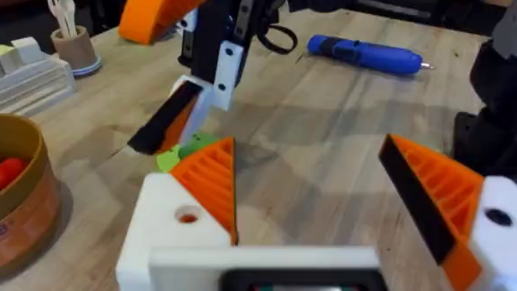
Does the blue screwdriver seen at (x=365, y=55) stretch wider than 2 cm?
Yes
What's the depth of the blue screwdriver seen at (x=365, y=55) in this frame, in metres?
0.598 m
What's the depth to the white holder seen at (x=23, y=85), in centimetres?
48.0 cm
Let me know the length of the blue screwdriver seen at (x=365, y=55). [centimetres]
22.7 cm
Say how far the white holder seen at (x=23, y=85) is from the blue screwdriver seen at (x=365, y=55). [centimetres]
57.0 cm
